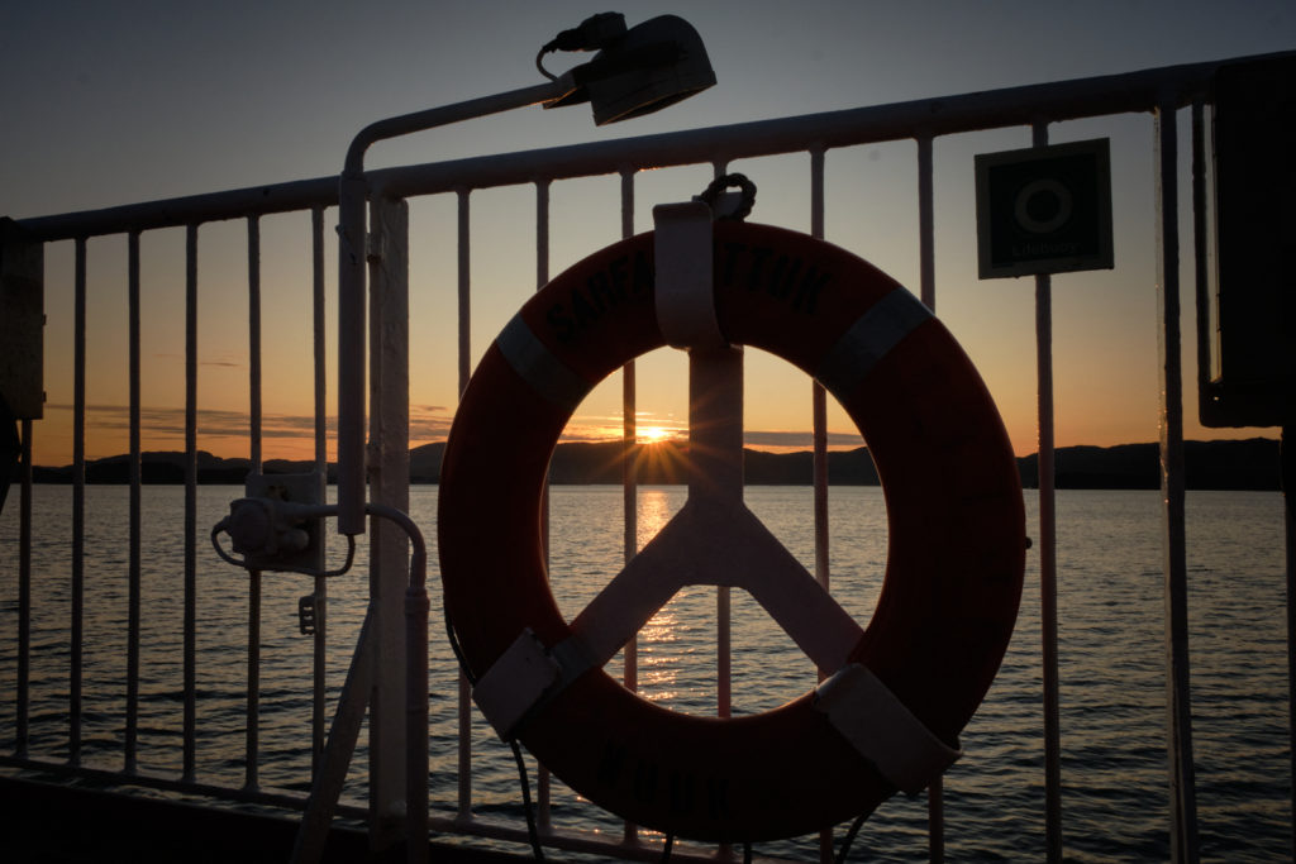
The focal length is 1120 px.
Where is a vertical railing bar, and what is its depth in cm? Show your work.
Position in the image: (627, 463)
Edge pixels: (627, 167), (632, 841)
Size in the image = √((632 - 627)² + (841 - 167)²) = 674 px
True size ≈ 91.4 cm
Distance = focal length × true size / size in the image = 1120 × 91.4 / 674 = 151.9 cm
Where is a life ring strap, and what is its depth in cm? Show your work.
Position in the image: (882, 728)
Edge pixels: (827, 679), (937, 776)
Size in the image = √((937 - 827)² + (776 - 679)²) = 147 px
True size ≈ 15.5 cm
Distance = focal length × true size / size in the image = 1120 × 15.5 / 147 = 118.1 cm
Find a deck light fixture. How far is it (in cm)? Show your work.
Position in the image: (601, 84)
Edge pixels: (337, 499), (660, 17)
Size in the image = √((660 - 337)² + (499 - 17)²) = 580 px
True size ≈ 68.1 cm
Distance = focal length × true size / size in the image = 1120 × 68.1 / 580 = 131.5 cm
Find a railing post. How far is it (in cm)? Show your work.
Position in the image: (387, 495)
Edge pixels: (382, 848), (387, 200)
Size in the image = √((387 - 382)² + (848 - 200)²) = 648 px
True size ≈ 92.1 cm
Distance = focal length × true size / size in the image = 1120 × 92.1 / 648 = 159.2 cm
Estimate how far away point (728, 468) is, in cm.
136.9
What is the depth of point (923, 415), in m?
1.193
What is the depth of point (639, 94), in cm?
130.1
